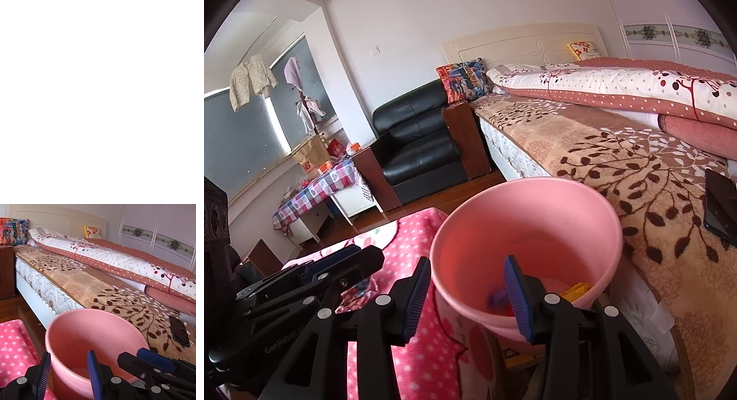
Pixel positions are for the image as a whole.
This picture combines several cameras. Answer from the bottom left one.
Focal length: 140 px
Find the real distance, not the image one, between the bed seen at (90, 285) and the pink plastic bucket seen at (90, 314). Answer in millimeters. It comes to 230 mm.
If I drew a straight line from the dark phone seen at (179, 330) to the spot at (53, 284), how long would it be, in millimeters? The distance is about 588 mm.
Order the bed seen at (90, 285) and the dark phone seen at (179, 330) by distance to the camera: which is closest? The dark phone, I think.
Please determine how far apart the spot at (104, 314) and the pink dotted table cover seen at (6, 349) are. Answer in millimeters. Around 258 mm, point to point.
From the camera, how far is the spot at (53, 284), in millimeters? I'd estimate 653 mm.
What's the depth to the spot at (103, 275), in millimeters? Looks like 706 mm.
Please give distance of the spot at (103, 275) from the spot at (99, 248). Answer in millimeters. About 217 mm.
Estimate depth: the pink dotted table cover seen at (6, 349). Answer in millimeters. Looks like 206 mm.
